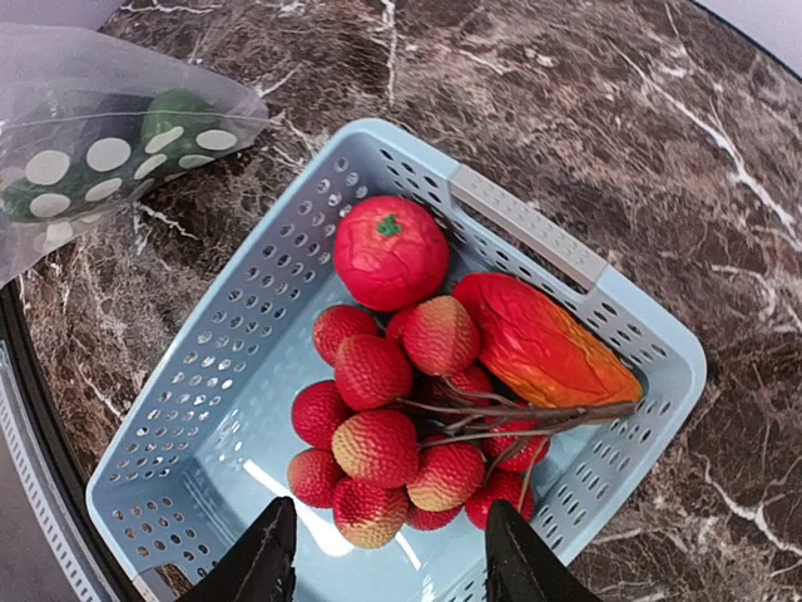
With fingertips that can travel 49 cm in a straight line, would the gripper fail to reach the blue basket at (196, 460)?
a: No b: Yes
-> a: No
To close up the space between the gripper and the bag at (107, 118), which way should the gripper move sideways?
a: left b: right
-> a: left
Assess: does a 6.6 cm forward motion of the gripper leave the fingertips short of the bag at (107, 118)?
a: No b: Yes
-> b: Yes
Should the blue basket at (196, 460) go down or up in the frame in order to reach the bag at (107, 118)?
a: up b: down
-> a: up
